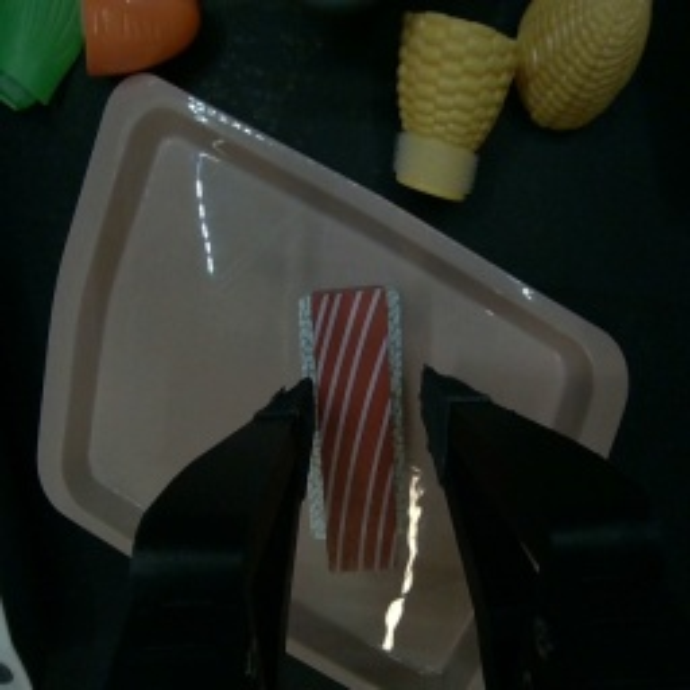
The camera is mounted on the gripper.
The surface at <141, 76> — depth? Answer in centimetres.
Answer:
15.4 cm
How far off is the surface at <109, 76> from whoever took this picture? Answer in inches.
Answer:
6.5 in
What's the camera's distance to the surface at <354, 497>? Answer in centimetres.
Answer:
15.4 cm
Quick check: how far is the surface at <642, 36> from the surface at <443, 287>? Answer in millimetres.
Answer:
82 mm
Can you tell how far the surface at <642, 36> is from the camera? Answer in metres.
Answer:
0.126 m
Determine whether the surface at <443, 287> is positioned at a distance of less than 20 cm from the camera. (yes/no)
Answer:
yes
